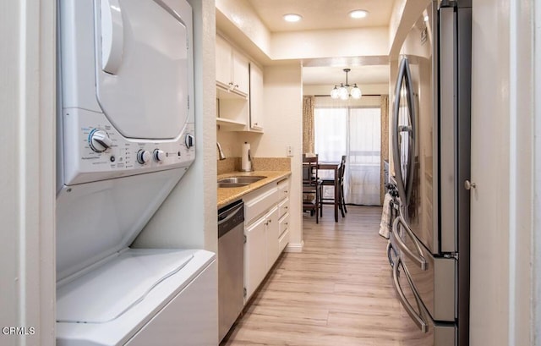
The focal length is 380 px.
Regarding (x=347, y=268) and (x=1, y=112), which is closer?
(x=1, y=112)

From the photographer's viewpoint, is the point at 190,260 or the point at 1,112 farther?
the point at 190,260

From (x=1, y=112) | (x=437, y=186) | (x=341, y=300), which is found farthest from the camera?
(x=341, y=300)

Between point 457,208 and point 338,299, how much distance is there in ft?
5.42

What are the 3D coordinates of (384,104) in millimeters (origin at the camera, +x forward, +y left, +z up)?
(7152, -2141, 1289)

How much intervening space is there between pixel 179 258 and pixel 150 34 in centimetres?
79

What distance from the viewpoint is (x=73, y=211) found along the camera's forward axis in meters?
0.97

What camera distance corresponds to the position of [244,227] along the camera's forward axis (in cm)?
244

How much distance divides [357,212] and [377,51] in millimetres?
3472

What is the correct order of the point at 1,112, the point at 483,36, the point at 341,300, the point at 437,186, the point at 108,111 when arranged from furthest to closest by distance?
the point at 341,300, the point at 437,186, the point at 483,36, the point at 108,111, the point at 1,112

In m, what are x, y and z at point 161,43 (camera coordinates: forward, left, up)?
(1.23, 0.35, 0.42)

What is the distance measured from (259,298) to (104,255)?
1.77m

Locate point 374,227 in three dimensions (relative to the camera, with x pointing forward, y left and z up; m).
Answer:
(5.41, -1.49, -0.78)

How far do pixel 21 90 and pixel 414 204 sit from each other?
1.64 meters

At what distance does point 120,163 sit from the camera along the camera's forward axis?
994mm

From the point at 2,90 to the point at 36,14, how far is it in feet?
0.55

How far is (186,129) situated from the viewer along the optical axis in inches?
56.6

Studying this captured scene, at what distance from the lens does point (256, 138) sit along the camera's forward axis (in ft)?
14.1

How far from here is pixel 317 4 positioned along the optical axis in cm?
318

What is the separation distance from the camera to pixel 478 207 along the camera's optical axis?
1.29m

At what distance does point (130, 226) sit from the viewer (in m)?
1.41

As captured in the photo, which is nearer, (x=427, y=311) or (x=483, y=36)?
(x=483, y=36)

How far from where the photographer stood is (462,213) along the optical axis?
4.88ft
